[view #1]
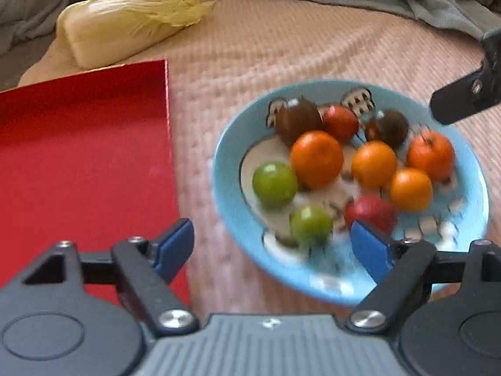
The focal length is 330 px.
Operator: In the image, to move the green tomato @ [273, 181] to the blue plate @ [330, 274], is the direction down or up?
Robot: down
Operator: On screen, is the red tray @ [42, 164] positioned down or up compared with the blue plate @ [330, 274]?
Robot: up
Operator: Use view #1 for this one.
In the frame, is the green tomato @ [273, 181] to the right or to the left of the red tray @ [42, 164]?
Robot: right
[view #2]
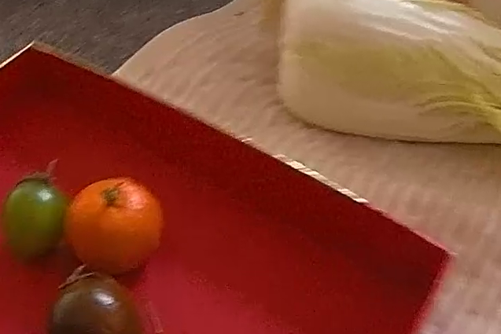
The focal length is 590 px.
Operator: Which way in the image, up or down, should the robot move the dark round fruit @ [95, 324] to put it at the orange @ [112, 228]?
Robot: up
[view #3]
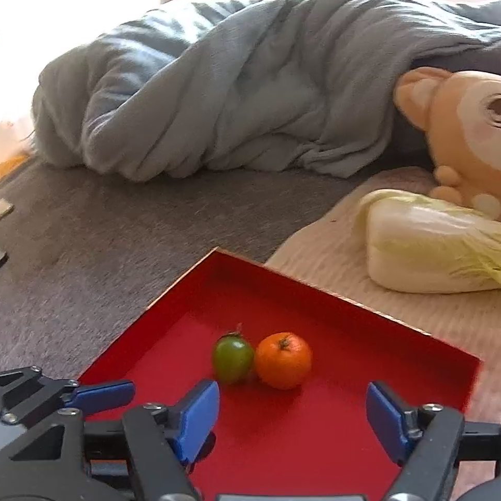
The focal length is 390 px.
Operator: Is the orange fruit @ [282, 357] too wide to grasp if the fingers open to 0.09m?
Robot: no
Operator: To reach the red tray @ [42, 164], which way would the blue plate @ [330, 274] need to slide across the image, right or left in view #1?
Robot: left
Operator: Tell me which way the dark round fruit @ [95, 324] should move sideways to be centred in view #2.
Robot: right
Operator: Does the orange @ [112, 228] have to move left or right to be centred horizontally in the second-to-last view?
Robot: right
